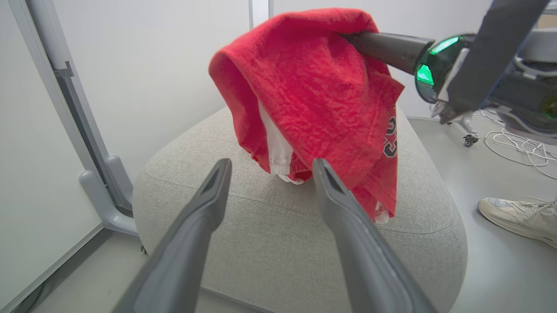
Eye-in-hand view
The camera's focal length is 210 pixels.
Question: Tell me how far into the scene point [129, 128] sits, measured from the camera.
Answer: 0.632 meters

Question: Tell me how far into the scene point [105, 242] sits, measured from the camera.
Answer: 0.615 meters

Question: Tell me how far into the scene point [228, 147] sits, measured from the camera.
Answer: 0.387 meters

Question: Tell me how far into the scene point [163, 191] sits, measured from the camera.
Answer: 0.345 meters

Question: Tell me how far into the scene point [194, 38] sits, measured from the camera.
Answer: 0.842 meters

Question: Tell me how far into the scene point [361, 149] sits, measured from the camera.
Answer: 0.170 meters

